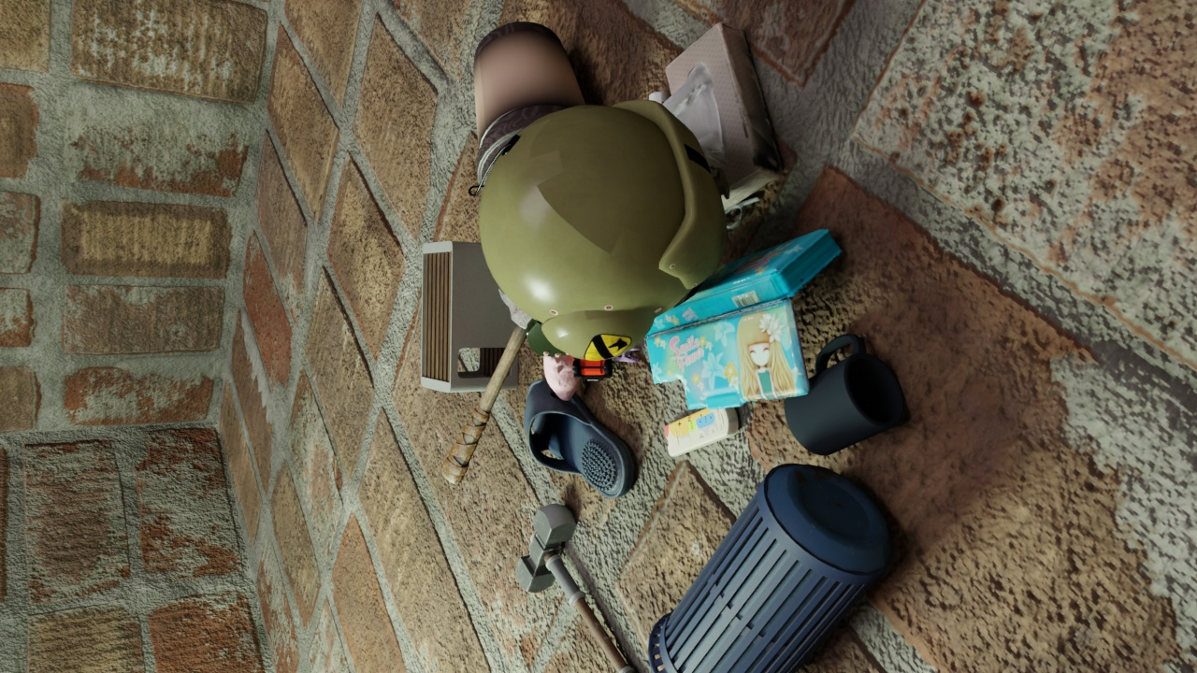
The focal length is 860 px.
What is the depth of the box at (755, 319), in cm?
86.2
